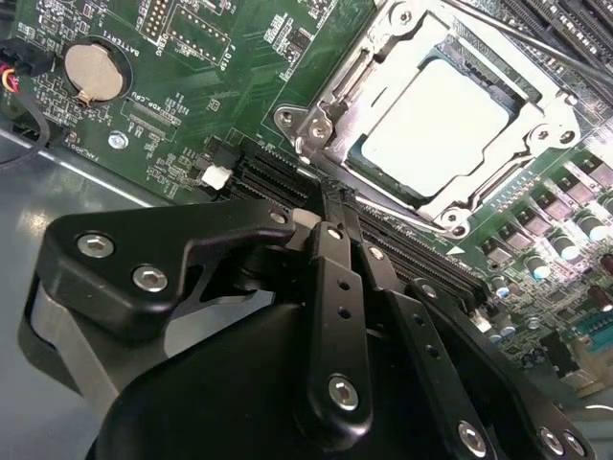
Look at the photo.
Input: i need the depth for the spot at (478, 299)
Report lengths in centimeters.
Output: 18.8 centimeters
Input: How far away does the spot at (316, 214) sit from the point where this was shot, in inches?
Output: 5.6 inches
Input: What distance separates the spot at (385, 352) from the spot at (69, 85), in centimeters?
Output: 14.3 centimeters
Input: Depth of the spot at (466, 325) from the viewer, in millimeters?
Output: 107 millimeters
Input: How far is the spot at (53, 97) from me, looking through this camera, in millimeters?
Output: 145 millimeters
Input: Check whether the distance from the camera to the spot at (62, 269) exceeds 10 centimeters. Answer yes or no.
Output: no
